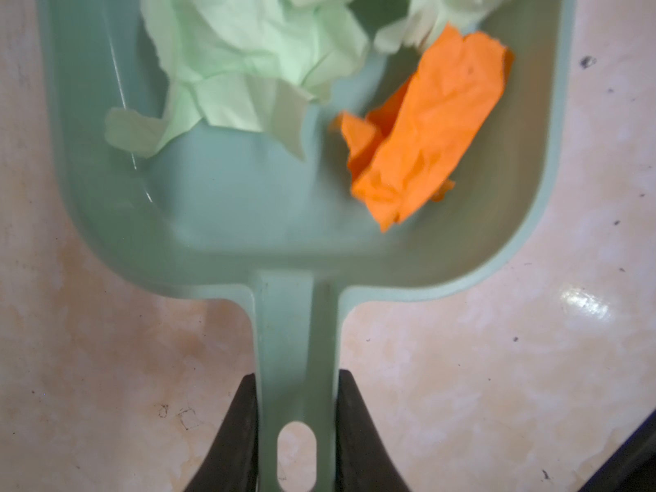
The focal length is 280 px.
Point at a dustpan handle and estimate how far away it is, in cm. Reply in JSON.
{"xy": [308, 386], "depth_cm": 8.0}
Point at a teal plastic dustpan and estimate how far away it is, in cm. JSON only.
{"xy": [218, 219], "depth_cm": 10.7}
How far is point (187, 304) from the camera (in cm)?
13.1
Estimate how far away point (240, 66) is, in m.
0.081
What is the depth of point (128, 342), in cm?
14.0
